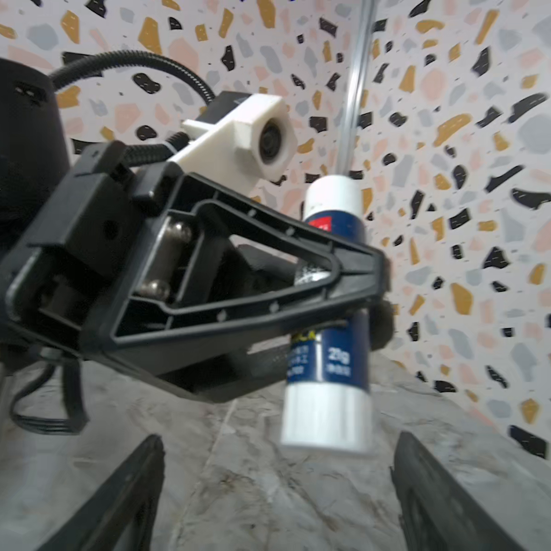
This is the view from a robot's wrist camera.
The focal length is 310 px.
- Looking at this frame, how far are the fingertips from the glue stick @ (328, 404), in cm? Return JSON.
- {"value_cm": 2.6}
